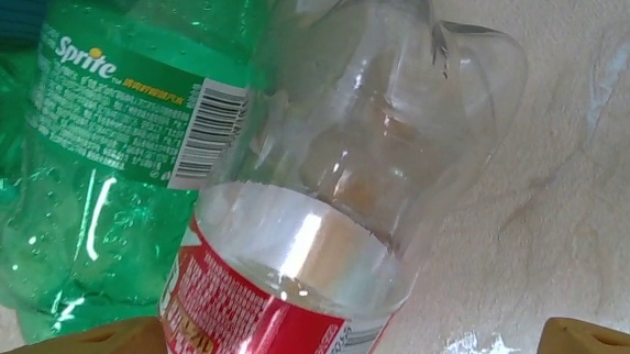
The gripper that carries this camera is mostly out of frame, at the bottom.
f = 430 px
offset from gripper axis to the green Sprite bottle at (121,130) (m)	0.06 left, 0.04 up
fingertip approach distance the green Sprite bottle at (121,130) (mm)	29
